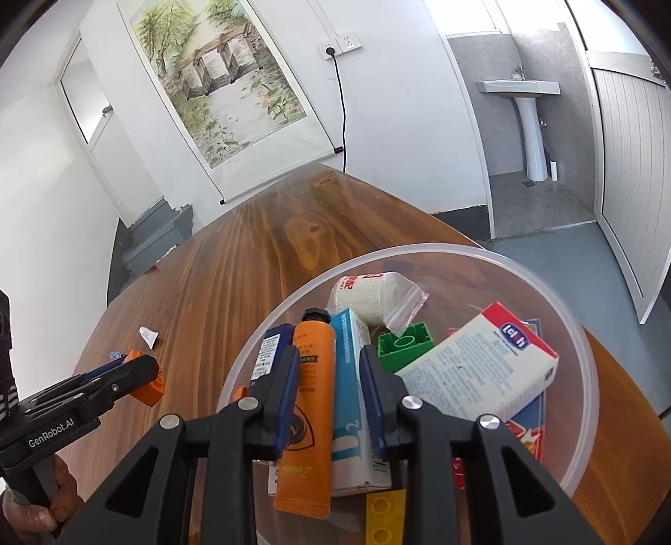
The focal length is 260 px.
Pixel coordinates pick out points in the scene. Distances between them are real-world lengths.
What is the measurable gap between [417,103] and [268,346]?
116.8 cm

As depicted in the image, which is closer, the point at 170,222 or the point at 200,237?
the point at 200,237

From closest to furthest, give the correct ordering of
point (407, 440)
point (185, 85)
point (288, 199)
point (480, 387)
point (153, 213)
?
point (407, 440) < point (480, 387) < point (288, 199) < point (185, 85) < point (153, 213)

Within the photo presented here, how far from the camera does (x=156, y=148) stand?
1.25m

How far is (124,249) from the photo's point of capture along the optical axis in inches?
69.72

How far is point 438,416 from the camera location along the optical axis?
7.0cm

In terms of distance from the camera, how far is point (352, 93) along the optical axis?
95.9 centimetres

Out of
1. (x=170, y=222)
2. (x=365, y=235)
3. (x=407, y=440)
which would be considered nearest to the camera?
(x=407, y=440)

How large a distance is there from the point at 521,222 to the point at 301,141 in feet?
4.31

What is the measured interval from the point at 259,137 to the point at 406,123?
0.70m

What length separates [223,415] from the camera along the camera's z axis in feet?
0.23

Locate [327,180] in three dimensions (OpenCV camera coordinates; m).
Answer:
(-0.016, -0.201, 0.558)

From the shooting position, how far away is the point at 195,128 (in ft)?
3.79

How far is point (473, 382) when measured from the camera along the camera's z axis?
0.295 ft

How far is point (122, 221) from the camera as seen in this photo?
69.84 inches

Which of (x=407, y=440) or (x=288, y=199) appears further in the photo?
(x=288, y=199)

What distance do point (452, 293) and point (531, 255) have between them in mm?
1297

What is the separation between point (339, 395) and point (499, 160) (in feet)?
7.42

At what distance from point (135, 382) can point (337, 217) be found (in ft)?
1.08

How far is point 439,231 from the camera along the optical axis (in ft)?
0.85

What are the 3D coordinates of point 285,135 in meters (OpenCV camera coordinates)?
(-0.237, -0.666, 1.144)

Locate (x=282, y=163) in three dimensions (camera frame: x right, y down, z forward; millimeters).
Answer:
(-265, -555, 1243)
